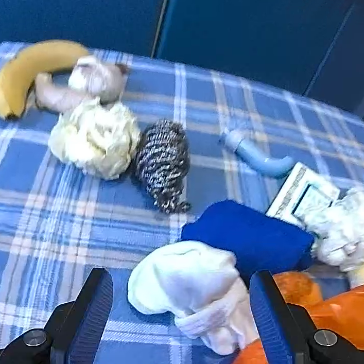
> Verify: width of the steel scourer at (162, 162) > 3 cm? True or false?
true
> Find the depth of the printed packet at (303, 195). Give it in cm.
The depth is 25.7 cm.
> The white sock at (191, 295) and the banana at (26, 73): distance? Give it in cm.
It's about 26.0 cm.
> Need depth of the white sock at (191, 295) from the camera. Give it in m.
Around 0.149 m.
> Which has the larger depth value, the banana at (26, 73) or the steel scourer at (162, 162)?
The banana is deeper.
